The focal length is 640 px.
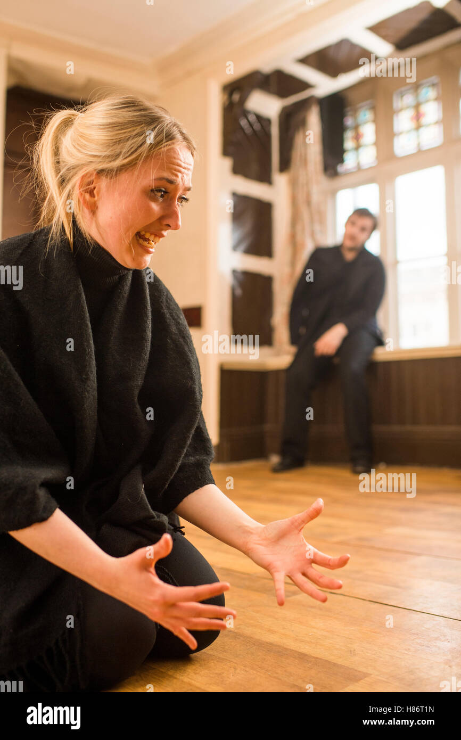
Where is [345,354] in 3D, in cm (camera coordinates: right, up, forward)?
(67, 9, 372)

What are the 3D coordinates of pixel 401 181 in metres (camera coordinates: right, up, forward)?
(1.20, 1.32, 4.49)

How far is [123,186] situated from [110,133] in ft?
0.26

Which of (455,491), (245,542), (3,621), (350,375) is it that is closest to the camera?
(3,621)

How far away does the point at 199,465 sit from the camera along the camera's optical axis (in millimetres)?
1097

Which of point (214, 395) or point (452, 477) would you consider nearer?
point (452, 477)

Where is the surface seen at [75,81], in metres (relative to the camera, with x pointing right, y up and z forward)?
(-0.99, 1.85, 4.12)

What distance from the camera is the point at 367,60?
421cm

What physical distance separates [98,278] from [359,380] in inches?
110

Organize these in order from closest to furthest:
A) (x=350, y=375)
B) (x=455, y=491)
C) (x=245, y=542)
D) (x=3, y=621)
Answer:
(x=3, y=621)
(x=245, y=542)
(x=455, y=491)
(x=350, y=375)

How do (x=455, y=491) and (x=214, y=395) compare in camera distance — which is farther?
(x=214, y=395)

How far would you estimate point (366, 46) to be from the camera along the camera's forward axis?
4031 mm

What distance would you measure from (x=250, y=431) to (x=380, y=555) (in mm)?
2614

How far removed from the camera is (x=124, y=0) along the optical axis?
3486 mm

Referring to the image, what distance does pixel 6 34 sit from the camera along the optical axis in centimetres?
372

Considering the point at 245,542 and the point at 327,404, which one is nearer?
the point at 245,542

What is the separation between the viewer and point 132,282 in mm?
1092

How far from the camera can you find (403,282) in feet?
14.5

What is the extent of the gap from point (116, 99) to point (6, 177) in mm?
3373

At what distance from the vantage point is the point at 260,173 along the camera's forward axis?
15.2 feet

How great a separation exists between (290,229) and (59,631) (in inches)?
165

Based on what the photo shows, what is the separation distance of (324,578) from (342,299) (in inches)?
127

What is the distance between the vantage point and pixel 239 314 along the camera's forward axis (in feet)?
14.5
